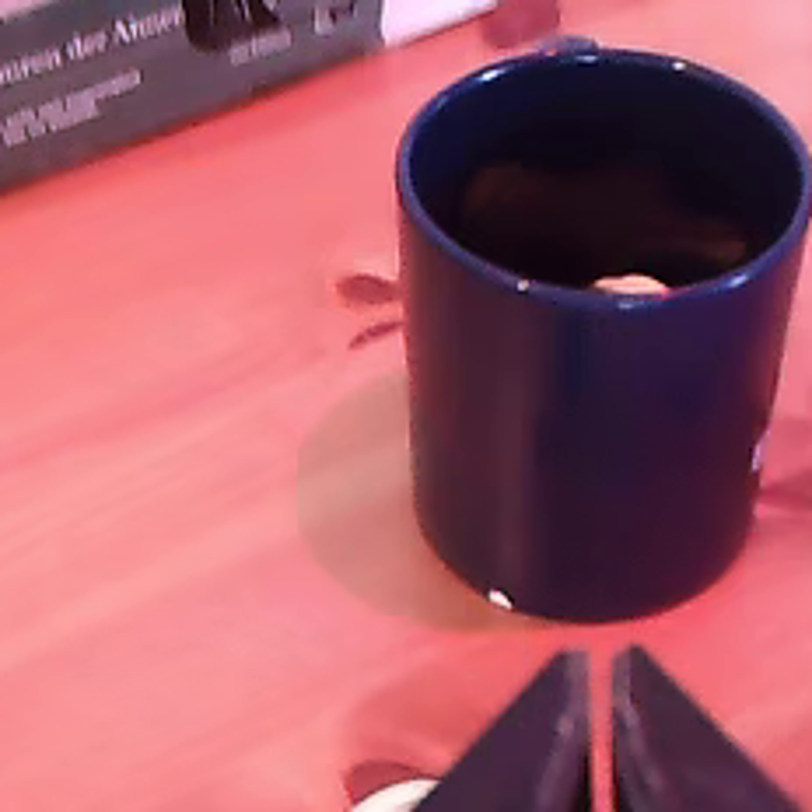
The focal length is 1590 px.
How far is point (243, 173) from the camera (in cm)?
45.9
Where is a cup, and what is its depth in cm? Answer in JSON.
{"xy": [600, 407], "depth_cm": 30.4}
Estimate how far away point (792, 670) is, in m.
0.340
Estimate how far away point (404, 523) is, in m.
0.368
